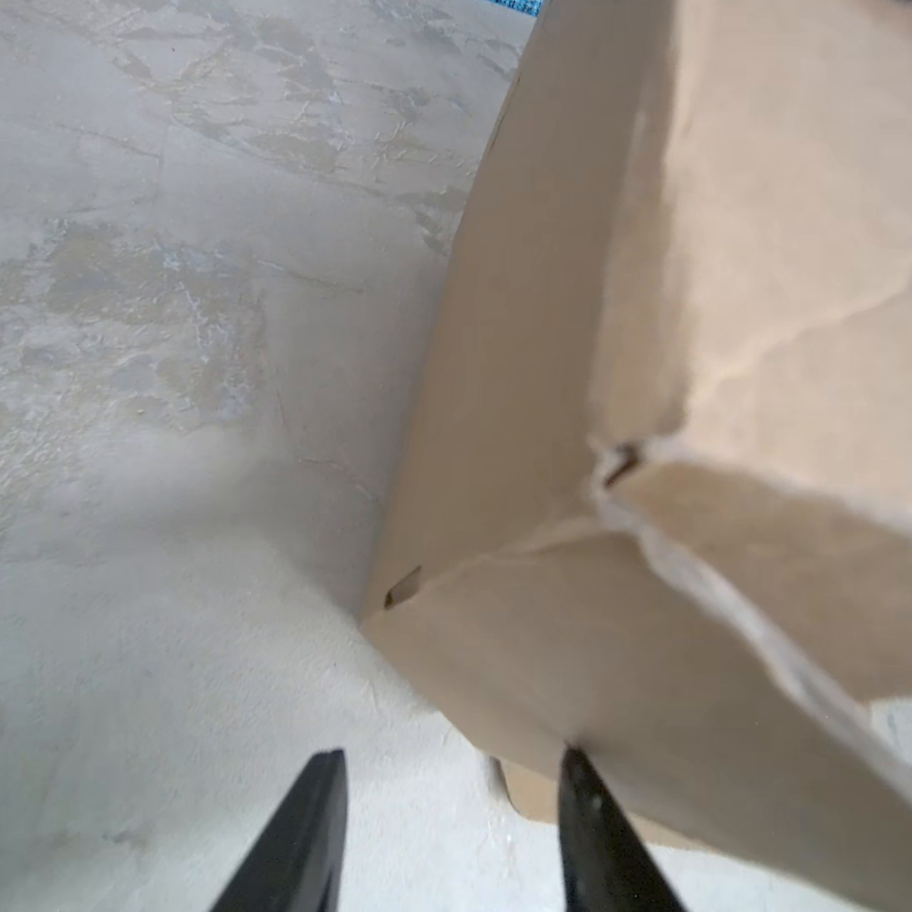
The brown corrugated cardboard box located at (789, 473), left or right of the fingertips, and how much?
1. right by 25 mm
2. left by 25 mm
1.
